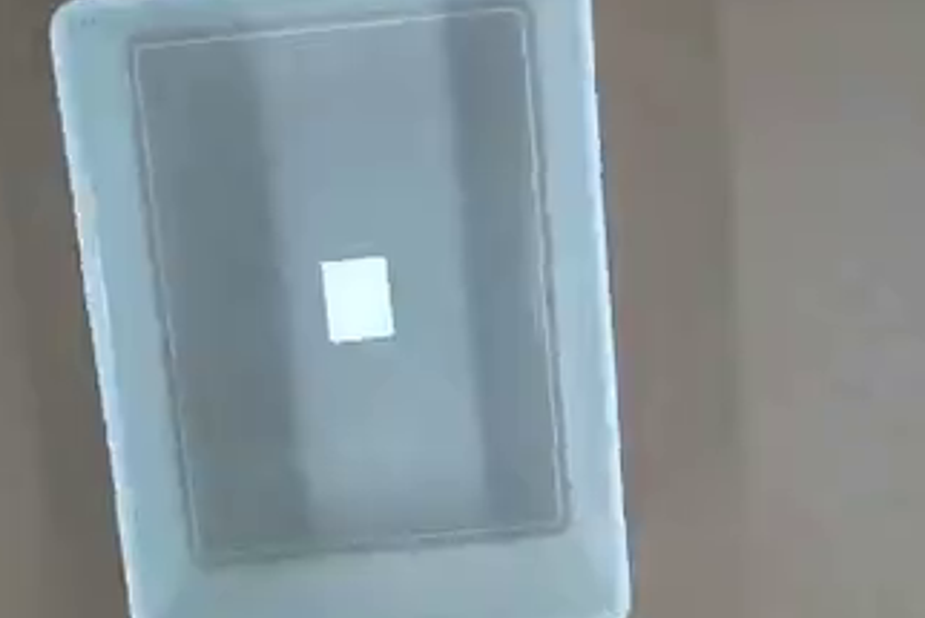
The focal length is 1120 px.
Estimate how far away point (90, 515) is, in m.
0.633
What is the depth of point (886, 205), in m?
0.602
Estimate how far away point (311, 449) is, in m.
0.627
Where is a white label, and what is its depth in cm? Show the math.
Location: (354, 286)
Opposite edges: (353, 258), (362, 341)
Size in pixels = sqrt((362 - 353)**2 + (341 - 258)**2) = 83 px
Physical size ~ 4.6 cm
Distance from the camera = focal length * physical size / size in pixels = 1120 * 4.6 / 83 = 62.1 cm
